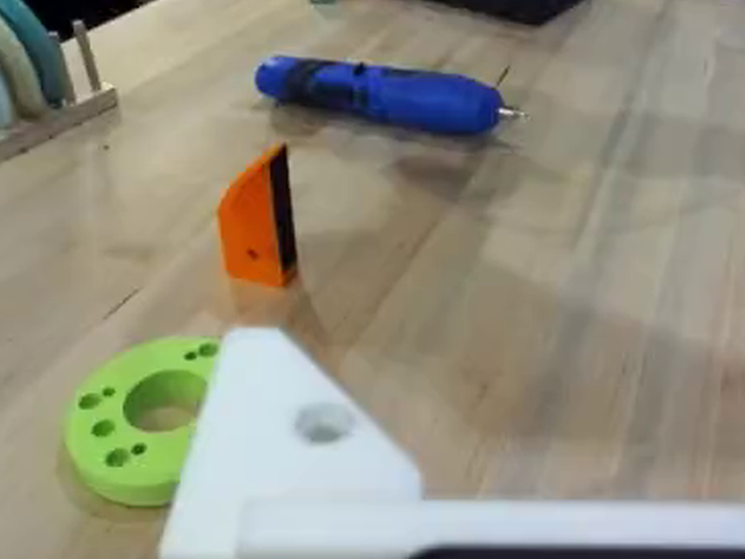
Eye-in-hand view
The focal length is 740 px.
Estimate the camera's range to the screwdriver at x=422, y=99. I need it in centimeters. Depth: 57.3 centimeters.
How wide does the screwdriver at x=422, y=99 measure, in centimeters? Roughly 4.2 centimeters.
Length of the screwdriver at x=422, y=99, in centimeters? I'd put the screwdriver at x=422, y=99 at 22.1 centimeters.
